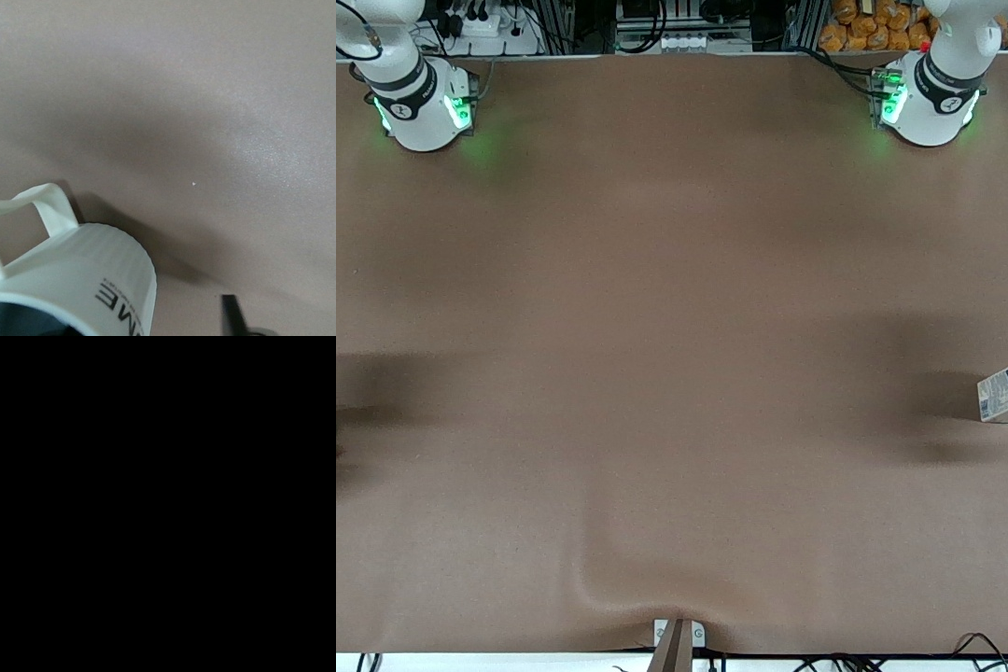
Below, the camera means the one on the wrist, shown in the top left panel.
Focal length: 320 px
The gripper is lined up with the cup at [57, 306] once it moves 3.0 centimeters left and 3.0 centimeters up.
